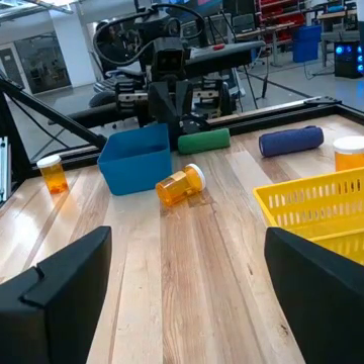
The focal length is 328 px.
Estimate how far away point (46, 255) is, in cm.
45.1
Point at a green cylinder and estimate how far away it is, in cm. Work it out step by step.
Pixel: (203, 141)
Endpoints: (177, 146), (230, 136)
Apparent size = √((230 - 177)² + (146 - 136)²) = 54 px
Physical size ≈ 11.3 cm
Depth = focal length · physical size / apparent size = 328 · 11.3 / 54 = 68.6 cm
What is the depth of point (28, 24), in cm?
375.3
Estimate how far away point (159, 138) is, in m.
0.694
